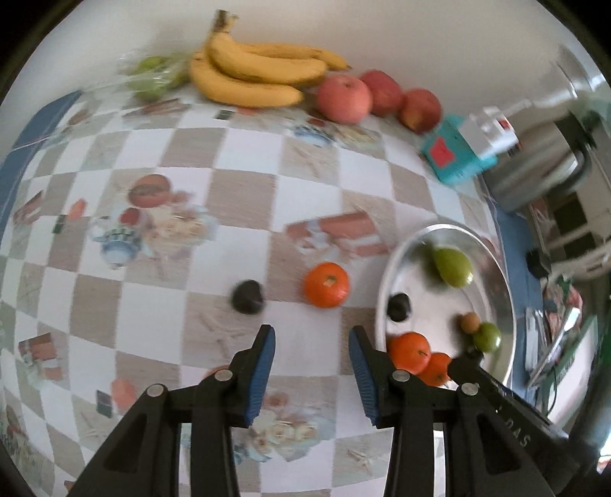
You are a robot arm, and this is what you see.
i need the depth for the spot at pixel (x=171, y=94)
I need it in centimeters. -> 22.5
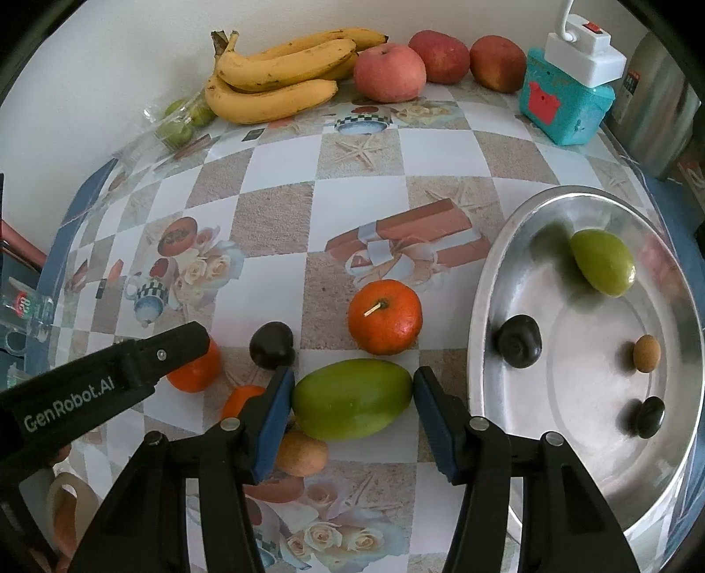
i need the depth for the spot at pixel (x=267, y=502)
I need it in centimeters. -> 12.1
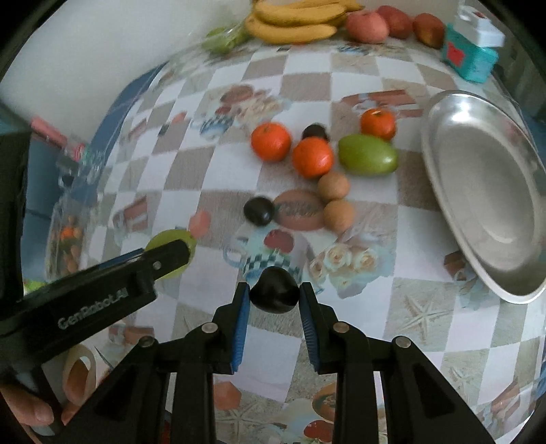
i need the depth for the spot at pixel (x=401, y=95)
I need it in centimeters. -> 17.7
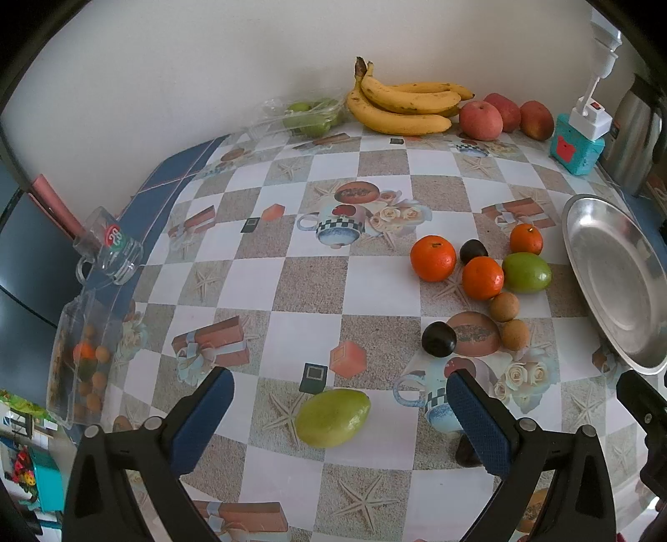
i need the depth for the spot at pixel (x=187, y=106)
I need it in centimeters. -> 42.0
